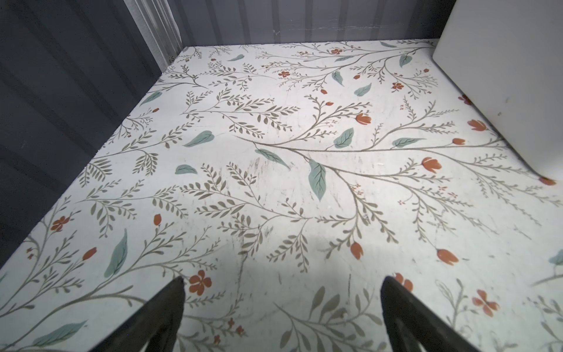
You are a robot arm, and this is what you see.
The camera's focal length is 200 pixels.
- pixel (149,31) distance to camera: 348 mm.
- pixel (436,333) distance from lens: 62 mm.
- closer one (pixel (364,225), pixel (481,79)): Pixel (364,225).
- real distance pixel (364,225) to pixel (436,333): 85 mm.
